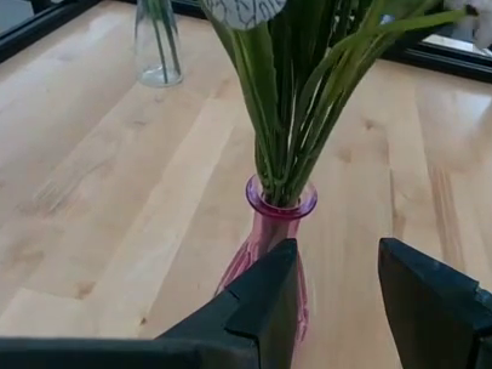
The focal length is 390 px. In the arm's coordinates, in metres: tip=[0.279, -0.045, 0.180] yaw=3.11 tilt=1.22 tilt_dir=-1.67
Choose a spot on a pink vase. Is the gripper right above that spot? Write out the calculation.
Pink vase: pixel (278, 220)
Where the gripper would land: below the picture
Gap right in the picture ≈ -0.012 m
Gap up in the picture ≈ 0.066 m
Picture right, in the arm's axes = (cos(yaw), sin(yaw)) = (cos(3.11), sin(3.11)) = (-1.000, 0.032)
Picture up, in the arm's axes = (-sin(yaw), cos(yaw)) = (-0.032, -1.000)
Move = gap right · picture right + gap up · picture up = -0.012 · (-1.000, 0.032) + 0.066 · (-0.032, -1.000) = (0.010, -0.066) m
Target = tip + move = (0.279, -0.045) + (0.010, -0.066) = (0.289, -0.111) m
Distance to move = √(0.010² + (-0.066)²) = 0.067 m
Lined up (within 0.02 m)? 0.067 ≥ 0.02, so no
